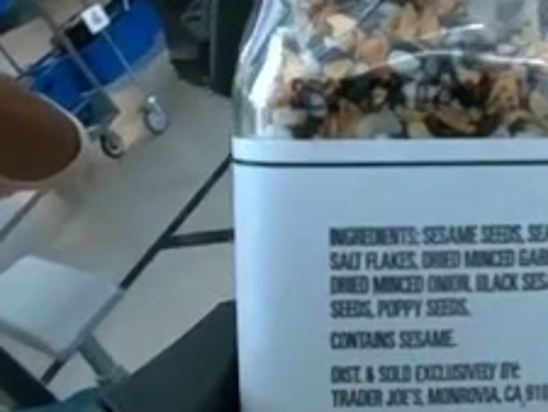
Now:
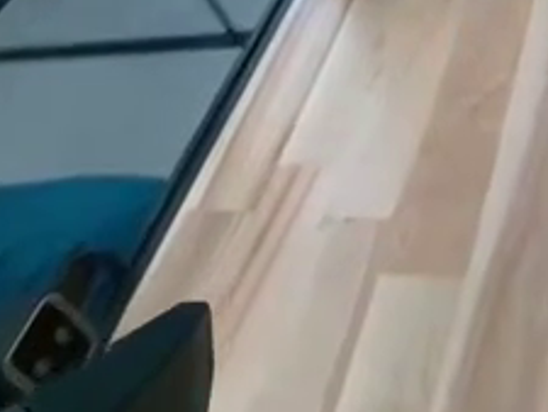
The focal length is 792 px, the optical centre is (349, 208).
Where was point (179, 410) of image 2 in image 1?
on the gripper
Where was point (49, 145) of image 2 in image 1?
hidden
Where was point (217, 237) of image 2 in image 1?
out of view
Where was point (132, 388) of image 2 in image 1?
on the gripper
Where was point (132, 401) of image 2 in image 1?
on the gripper
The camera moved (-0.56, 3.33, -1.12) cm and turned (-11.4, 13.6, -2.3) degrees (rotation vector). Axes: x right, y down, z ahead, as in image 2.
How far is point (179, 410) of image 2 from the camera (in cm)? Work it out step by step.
In image 1: it moves with the camera, so can't triangulate
Depth ≈ 9.0 cm
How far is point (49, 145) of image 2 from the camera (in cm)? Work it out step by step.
In image 1: hidden, so can't triangulate
Depth ≈ 199.7 cm
